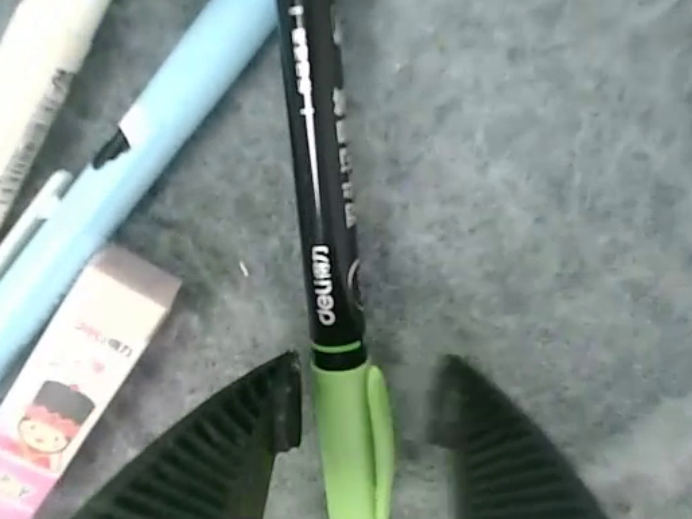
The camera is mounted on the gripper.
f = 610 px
[INFO] point (x=232, y=84) camera range: 12cm
[INFO] direct distance point (x=455, y=243)–point (x=23, y=324): 9cm
[INFO] Euclidean distance point (x=337, y=437) to point (x=232, y=84): 7cm
[INFO] point (x=582, y=446) depth from viewpoint: 14cm
